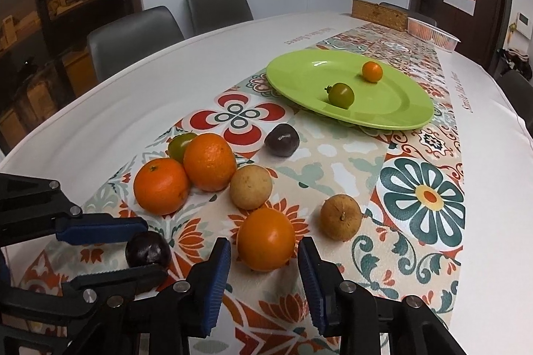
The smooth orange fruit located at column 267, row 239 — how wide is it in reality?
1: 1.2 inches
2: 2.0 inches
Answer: 1: 1.2 inches
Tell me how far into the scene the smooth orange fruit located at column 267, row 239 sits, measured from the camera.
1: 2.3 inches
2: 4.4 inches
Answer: 2: 4.4 inches
